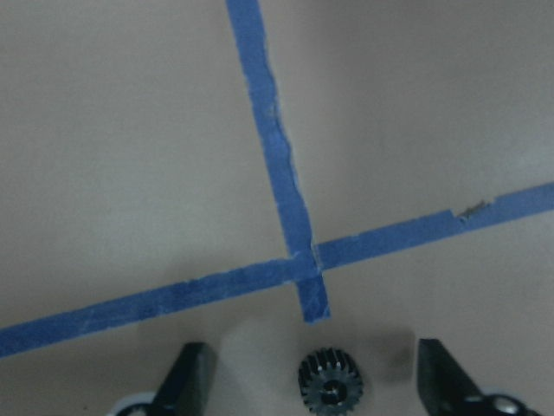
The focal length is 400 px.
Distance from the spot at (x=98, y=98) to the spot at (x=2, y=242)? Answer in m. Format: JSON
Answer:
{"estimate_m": 0.058}
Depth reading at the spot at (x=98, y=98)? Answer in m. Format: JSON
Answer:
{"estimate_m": 0.127}
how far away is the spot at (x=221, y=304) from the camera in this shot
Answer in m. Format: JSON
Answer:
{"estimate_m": 0.141}
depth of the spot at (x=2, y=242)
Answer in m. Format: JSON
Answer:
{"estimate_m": 0.132}
